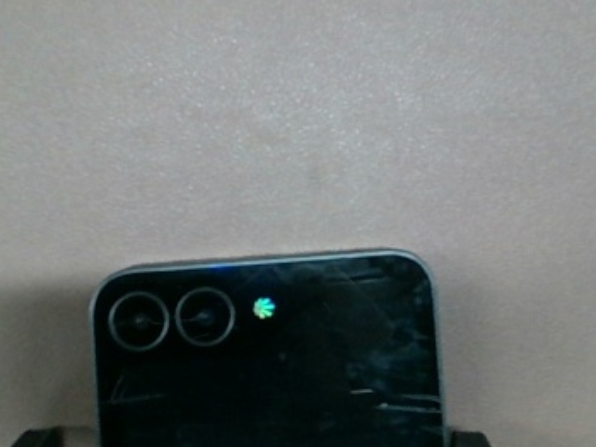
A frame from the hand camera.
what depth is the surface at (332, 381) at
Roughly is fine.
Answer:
The surface at (332, 381) lies at roughly 0.13 metres from the camera.
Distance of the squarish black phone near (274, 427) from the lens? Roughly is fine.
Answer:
In camera coordinates, the squarish black phone near (274, 427) has a depth of 0.13 metres.
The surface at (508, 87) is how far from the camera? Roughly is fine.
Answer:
Along the camera's viewing axis, the surface at (508, 87) is 0.15 metres out.
